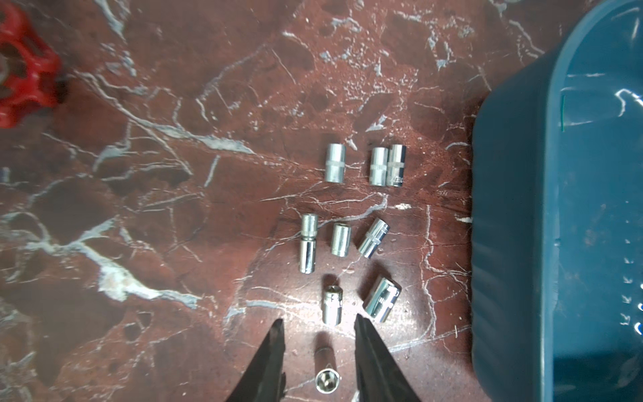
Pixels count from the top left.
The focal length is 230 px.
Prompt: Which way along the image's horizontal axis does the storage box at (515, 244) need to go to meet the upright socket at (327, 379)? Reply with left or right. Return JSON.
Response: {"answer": "left"}

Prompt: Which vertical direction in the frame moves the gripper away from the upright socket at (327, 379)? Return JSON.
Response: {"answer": "up"}

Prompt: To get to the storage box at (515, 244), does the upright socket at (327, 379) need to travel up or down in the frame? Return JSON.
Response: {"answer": "up"}

